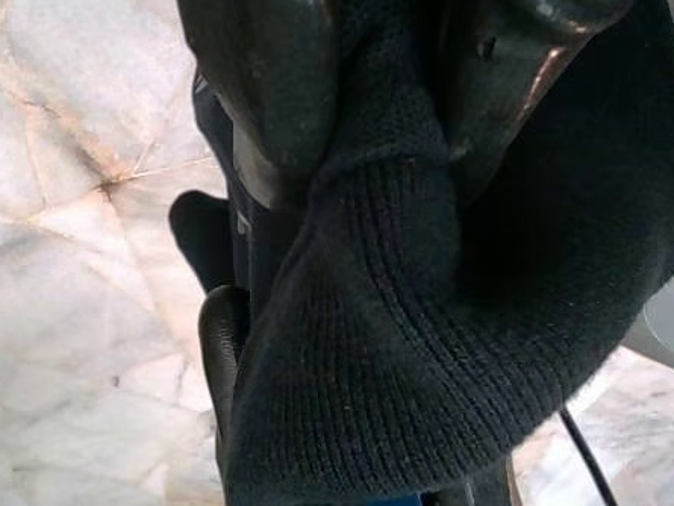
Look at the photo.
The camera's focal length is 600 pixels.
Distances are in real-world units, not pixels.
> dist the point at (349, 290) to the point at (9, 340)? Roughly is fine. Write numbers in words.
forty-five inches
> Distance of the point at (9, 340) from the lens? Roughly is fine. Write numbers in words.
forty-one inches
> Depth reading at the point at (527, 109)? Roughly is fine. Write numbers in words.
three inches
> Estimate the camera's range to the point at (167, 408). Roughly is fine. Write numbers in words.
forty-nine inches
